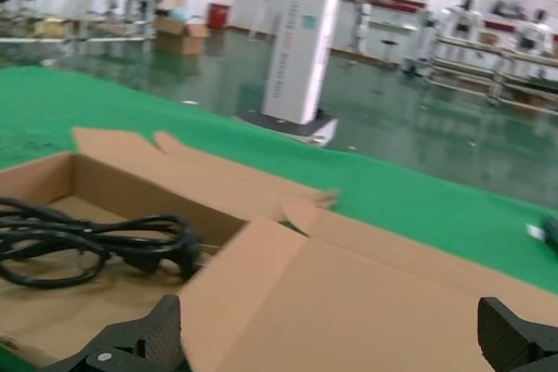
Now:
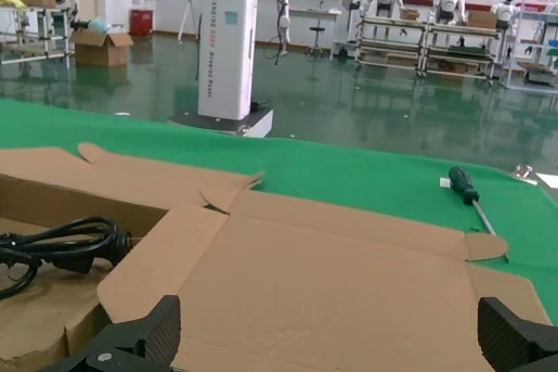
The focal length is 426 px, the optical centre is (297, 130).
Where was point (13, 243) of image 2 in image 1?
[87, 230]
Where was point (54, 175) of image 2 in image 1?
[131, 162]
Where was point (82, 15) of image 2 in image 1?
[165, 4]
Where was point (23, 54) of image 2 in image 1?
[107, 34]
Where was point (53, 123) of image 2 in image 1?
[132, 106]
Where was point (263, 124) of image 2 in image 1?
[326, 132]
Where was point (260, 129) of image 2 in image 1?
[321, 137]
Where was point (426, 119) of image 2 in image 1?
[493, 151]
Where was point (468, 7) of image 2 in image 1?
[554, 37]
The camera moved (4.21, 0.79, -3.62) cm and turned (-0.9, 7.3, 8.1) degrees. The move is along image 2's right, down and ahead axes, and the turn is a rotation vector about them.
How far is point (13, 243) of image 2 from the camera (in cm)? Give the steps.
Match in image 1: (87, 230)
Lens distortion: small
With the camera's turn undone = (87, 230) rotated by (0.9, -7.3, -8.1) degrees = (33, 265)
Parallax in y = 265 - 243 = 22 px
Pixels from centre = 265 - 130 = 135 px
Depth = (focal length * move down - pixels from centre * move ahead) / parallax = (426 * 0.79 - 135 * (-3.62)) / 22 = (336.54 - (-488.7)) / 22 = 825.24 / 22 = 37.5 cm
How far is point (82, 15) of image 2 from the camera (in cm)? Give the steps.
Match in image 1: (165, 4)
Lens distortion: small
With the camera's turn undone = (165, 4) rotated by (0.9, -7.3, -8.1) degrees = (84, 15)
Parallax in x = 84 - 82 = 2 px, too small to triangulate
Depth: about 577.8 cm
